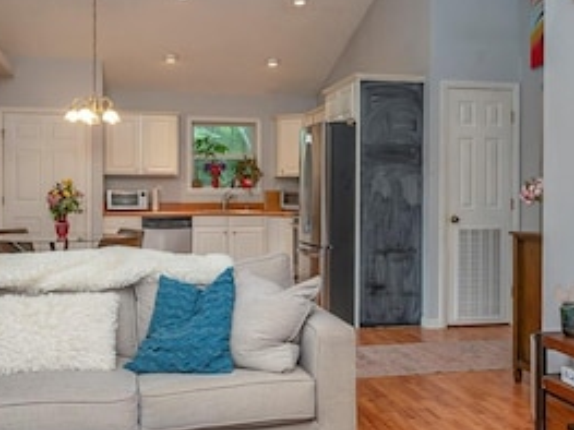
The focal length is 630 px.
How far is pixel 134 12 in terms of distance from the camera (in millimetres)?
5991

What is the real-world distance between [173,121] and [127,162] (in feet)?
2.45

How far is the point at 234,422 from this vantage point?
88.5 inches

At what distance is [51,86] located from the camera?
22.3 ft

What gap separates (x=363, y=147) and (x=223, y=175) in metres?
2.74

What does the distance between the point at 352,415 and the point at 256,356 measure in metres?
0.41

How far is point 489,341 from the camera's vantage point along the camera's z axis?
16.5ft

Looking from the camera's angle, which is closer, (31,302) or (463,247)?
(31,302)

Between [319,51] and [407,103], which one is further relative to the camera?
[319,51]

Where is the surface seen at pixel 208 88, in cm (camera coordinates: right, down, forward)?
(-100, -156, 758)

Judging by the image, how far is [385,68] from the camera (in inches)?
240

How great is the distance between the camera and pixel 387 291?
18.0 feet

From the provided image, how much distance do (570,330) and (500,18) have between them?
351cm

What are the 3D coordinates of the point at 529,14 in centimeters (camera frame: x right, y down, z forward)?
(196, -167, 542)

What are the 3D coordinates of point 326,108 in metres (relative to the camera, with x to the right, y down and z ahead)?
(0.34, -1.04, 6.12)

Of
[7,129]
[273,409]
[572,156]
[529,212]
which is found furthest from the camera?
[7,129]

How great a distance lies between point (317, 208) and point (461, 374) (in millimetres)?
2037

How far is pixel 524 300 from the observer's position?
13.0 ft

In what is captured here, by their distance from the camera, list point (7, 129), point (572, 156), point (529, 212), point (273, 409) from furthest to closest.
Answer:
point (7, 129)
point (529, 212)
point (572, 156)
point (273, 409)

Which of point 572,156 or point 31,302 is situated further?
point 572,156

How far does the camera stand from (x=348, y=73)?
23.0 ft

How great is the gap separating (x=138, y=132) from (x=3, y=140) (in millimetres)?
1533

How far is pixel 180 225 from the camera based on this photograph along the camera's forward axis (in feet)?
23.2
